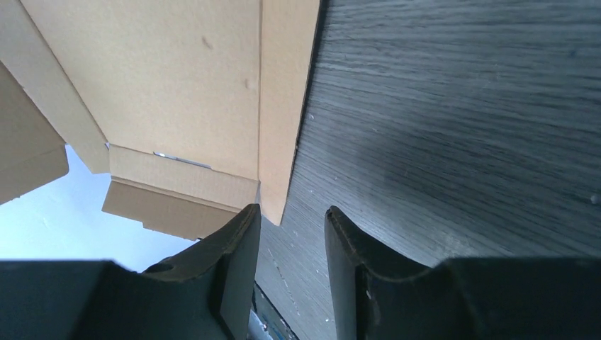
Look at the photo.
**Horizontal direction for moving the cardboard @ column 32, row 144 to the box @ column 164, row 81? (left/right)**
right

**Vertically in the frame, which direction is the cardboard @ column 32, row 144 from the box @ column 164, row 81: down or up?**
down

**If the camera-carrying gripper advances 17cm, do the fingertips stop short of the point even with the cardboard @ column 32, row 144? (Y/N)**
N

